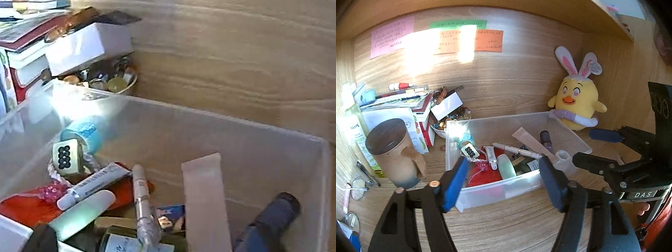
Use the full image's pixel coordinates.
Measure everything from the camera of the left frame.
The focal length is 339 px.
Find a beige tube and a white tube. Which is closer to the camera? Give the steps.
Beige tube: pixel (206, 214), depth ≈ 24.0 cm
White tube: pixel (91, 185), depth ≈ 26.8 cm
Depths: 24.0 < 26.8
Answer: beige tube
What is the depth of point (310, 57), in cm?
31.3
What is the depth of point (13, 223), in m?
0.181
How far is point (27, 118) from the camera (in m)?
0.291
